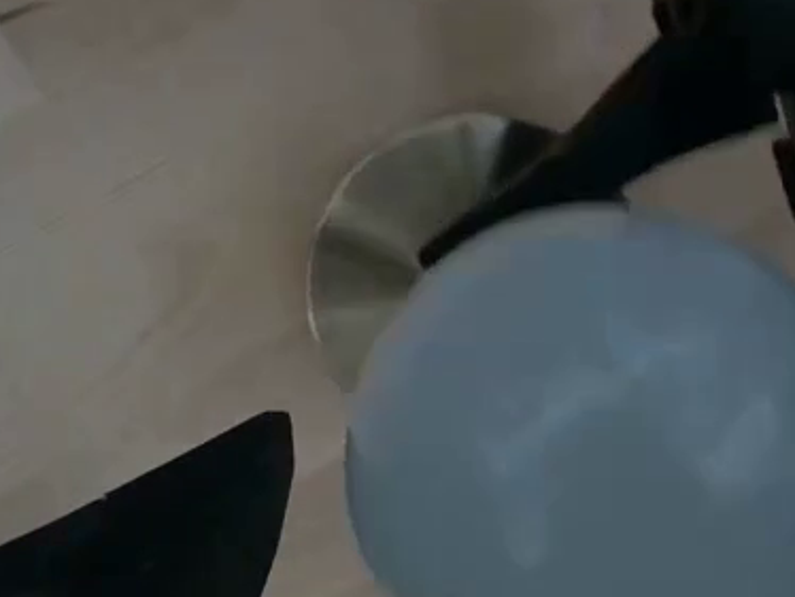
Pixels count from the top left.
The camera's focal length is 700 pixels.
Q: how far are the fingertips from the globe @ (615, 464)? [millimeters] Approx. 40 millimeters.
